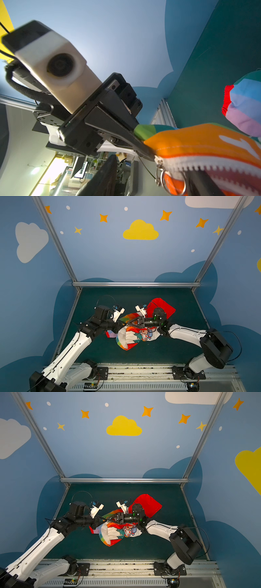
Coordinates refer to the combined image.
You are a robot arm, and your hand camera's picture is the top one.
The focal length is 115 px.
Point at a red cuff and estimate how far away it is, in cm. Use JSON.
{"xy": [227, 99], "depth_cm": 27.0}
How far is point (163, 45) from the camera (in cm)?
58.3
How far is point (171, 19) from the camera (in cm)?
53.5
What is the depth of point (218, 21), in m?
0.42
